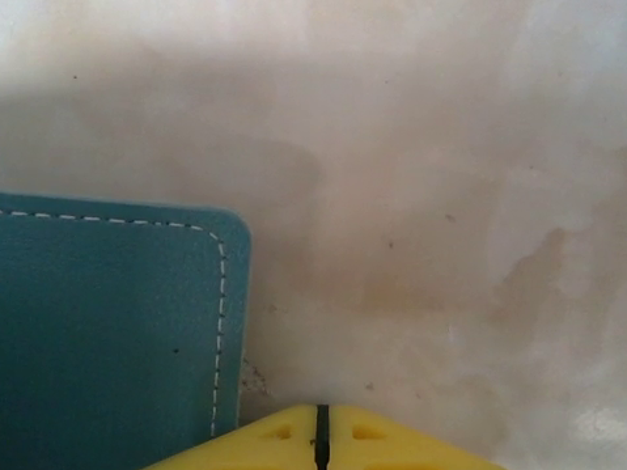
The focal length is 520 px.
The spot at (x=344, y=151): less than 0.046 metres from camera? No
The spot at (x=329, y=62): less than 0.1 metres from camera? Yes
The spot at (x=215, y=66): less than 0.04 metres from camera? No
The spot at (x=317, y=310): less than 0.04 metres from camera? No
The spot at (x=312, y=67): less than 0.1 metres from camera? Yes
The spot at (x=448, y=359): less than 0.05 metres from camera? No
How far is the spot at (x=344, y=236) from where the picture was taken in meters? Just the number. 0.087
